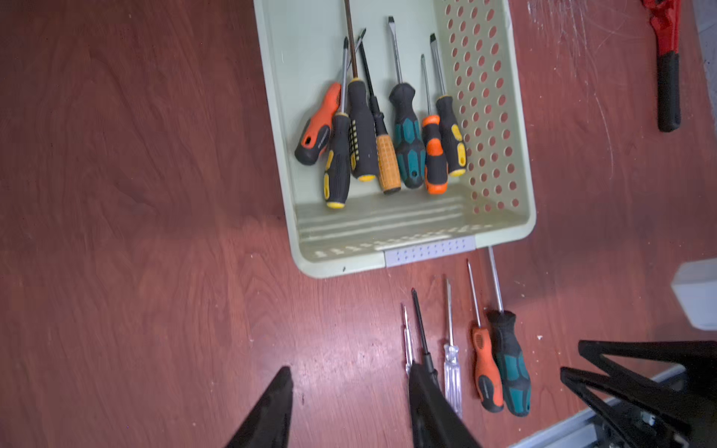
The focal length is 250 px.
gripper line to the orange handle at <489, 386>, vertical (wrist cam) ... Down by 181 mm.
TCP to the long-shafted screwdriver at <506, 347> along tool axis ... 129 mm.
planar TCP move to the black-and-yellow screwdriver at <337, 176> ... Left by 16 mm and up by 19 mm.
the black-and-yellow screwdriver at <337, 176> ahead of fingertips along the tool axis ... 175 mm.
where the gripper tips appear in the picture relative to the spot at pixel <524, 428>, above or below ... Above.
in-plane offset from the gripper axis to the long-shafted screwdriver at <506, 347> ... Right by 169 mm and down by 149 mm.
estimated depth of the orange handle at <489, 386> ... 274 mm.
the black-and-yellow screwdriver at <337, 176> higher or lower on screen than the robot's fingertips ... Higher.
